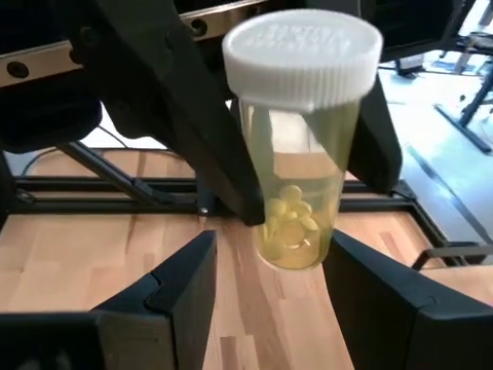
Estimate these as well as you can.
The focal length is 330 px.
Query: Give me the depth of the white cap seen at (301, 52). Answer in m.
Result: 0.062
Query: For the gripper to line up with the white cap seen at (301, 52), what vertical move in the end effector's frame is needed (m)? Positive means up.
Result: +0.057
